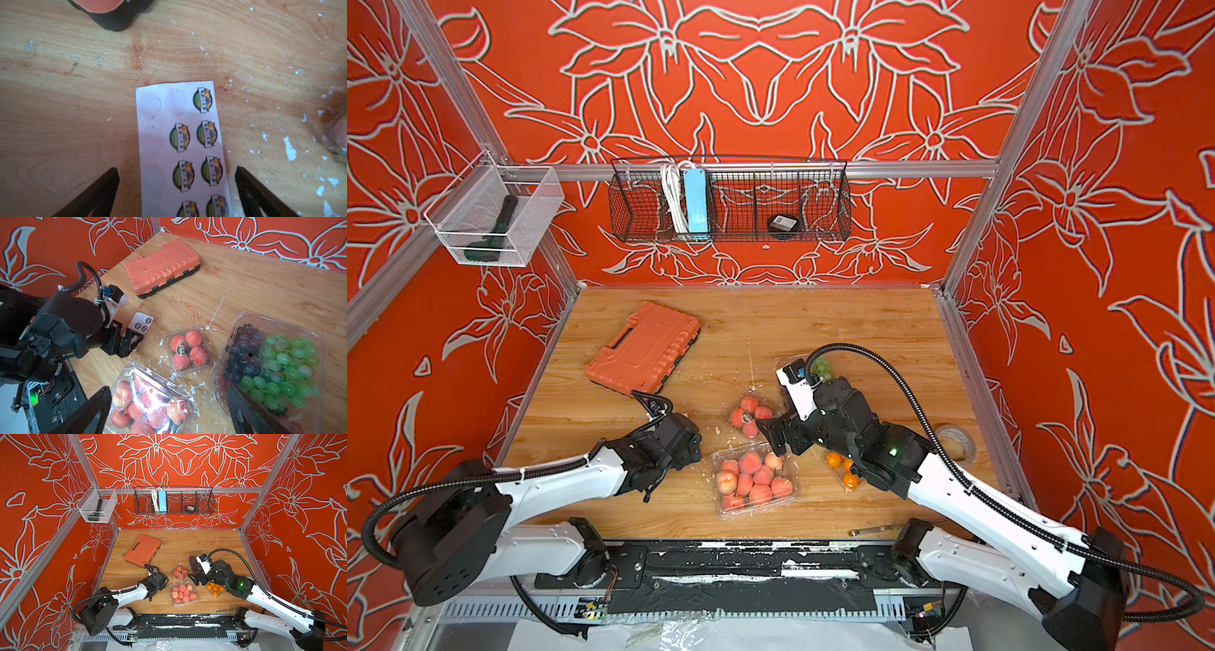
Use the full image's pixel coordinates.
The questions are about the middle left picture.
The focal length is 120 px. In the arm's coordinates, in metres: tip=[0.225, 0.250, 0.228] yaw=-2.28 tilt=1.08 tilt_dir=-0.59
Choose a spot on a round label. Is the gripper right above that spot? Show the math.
Round label: pixel (181, 348)
Where the gripper would land: (188, 404)
Gap right in the picture ≈ -0.010 m
Gap up in the picture ≈ 0.107 m
Picture right, in the arm's axes = (cos(yaw), sin(yaw)) = (cos(-2.28), sin(-2.28)) = (-0.651, -0.759)
Picture up, in the arm's axes = (-sin(yaw), cos(yaw)) = (0.759, -0.651)
Move = gap right × picture right + gap up × picture up = -0.010 × (-0.651, -0.759) + 0.107 × (0.759, -0.651) = (0.088, -0.062) m
Goal = tip + move = (0.225, 0.250) + (0.088, -0.062) = (0.313, 0.188) m
Length of the move = √(0.088² + (-0.062)²) = 0.108 m
Lined up (within 0.02 m)? 0.108 ≥ 0.02, so no
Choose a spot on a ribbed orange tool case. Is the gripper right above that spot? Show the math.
Ribbed orange tool case: pixel (163, 267)
Where the gripper would land: (188, 404)
Gap right in the picture ≈ -0.061 m
Gap up in the picture ≈ 0.396 m
Picture right, in the arm's axes = (cos(yaw), sin(yaw)) = (cos(-2.28), sin(-2.28)) = (-0.651, -0.759)
Picture up, in the arm's axes = (-sin(yaw), cos(yaw)) = (0.759, -0.651)
Move = gap right × picture right + gap up × picture up = -0.061 × (-0.651, -0.759) + 0.396 × (0.759, -0.651) = (0.340, -0.211) m
Goal = tip + move = (0.225, 0.250) + (0.340, -0.211) = (0.565, 0.039) m
Length of the move = √(0.340² + (-0.211)²) = 0.400 m
Lined up (within 0.02 m)? 0.400 ≥ 0.02, so no
